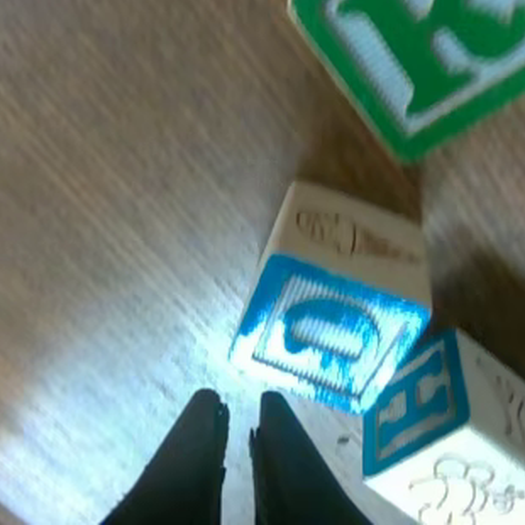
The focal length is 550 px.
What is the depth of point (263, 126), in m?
0.116
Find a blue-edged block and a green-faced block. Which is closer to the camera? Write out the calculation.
Blue-edged block: pixel (329, 332), depth ~ 10.1 cm
Green-faced block: pixel (441, 9), depth ~ 7.1 cm
Compare the depths: 7.1 < 10.1
Answer: green-faced block
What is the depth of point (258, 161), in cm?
12.0
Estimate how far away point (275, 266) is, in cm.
10.0
